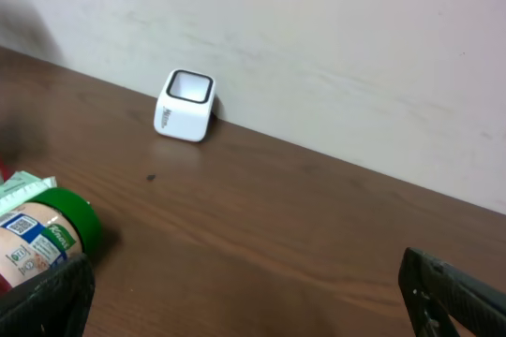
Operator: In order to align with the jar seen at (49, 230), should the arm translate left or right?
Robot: Left.
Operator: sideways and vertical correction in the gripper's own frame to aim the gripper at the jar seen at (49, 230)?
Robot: Left 138 millimeters, down 60 millimeters.
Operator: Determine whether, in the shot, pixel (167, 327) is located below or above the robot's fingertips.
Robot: Below.
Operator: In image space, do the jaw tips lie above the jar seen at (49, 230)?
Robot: No.
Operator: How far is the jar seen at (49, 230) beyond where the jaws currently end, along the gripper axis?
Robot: 105 millimeters.
